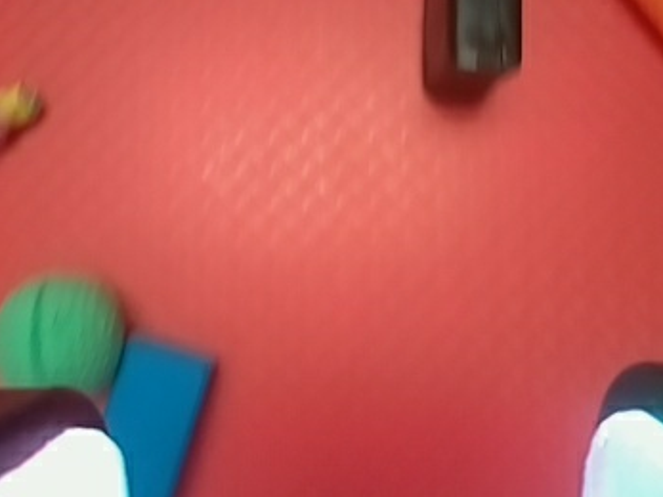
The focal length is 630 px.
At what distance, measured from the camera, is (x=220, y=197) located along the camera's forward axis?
0.228m

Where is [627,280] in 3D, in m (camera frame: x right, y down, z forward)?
(0.108, 0.012, 0.230)

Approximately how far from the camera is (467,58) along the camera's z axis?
0.185 metres

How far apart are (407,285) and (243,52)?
0.104 m

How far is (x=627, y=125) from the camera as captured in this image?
0.230m

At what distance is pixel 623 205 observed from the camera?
0.754 ft

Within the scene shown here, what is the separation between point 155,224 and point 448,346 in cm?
11.4

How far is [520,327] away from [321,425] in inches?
3.12

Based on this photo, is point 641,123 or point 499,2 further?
point 641,123

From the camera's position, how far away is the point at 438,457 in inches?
8.98

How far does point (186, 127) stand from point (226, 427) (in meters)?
0.108

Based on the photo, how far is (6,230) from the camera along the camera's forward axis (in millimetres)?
227

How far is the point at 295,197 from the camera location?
228 millimetres

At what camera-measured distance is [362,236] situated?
229mm

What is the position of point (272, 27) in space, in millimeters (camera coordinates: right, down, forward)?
(-22, -82, 229)

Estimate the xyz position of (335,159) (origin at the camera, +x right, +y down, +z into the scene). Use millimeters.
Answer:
(1, -32, 228)

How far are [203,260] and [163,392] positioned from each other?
0.047 metres

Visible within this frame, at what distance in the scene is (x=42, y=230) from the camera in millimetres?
227

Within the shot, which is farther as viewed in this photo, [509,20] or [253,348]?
[253,348]

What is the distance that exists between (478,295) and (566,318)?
0.033m

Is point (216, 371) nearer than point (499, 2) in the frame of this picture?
No
